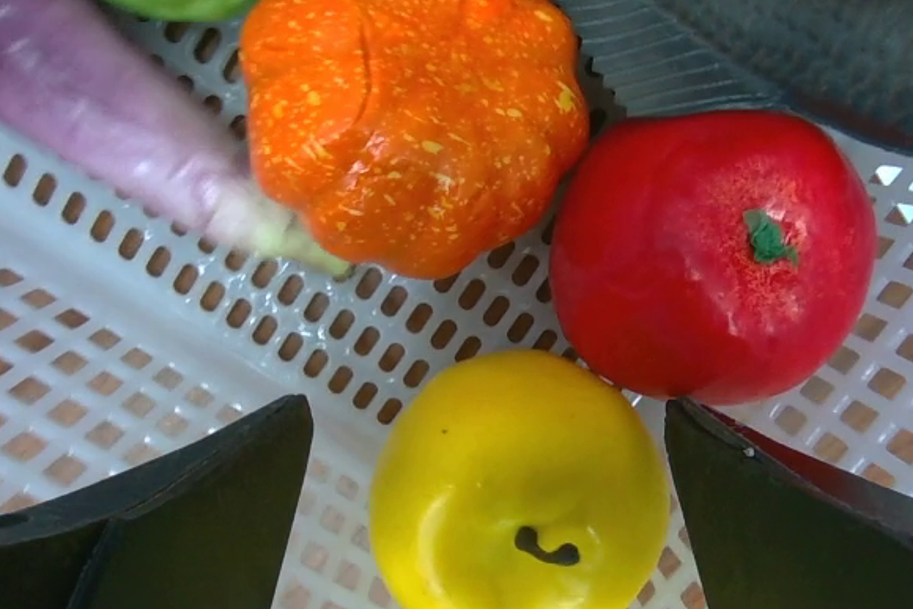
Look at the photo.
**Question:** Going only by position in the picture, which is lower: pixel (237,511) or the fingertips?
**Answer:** pixel (237,511)

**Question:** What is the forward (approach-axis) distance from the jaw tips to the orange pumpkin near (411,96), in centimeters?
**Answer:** about 3.0 centimeters

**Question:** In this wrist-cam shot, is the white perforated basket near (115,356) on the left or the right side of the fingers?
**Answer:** left

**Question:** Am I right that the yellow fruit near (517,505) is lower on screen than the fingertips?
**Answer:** yep

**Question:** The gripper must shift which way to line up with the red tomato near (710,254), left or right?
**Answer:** right

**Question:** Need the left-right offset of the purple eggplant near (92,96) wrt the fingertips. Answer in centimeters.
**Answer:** left by 9.7 centimeters

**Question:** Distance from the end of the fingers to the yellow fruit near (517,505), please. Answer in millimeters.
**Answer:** about 28 millimeters

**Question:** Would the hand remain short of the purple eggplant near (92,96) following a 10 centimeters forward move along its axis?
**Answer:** nope

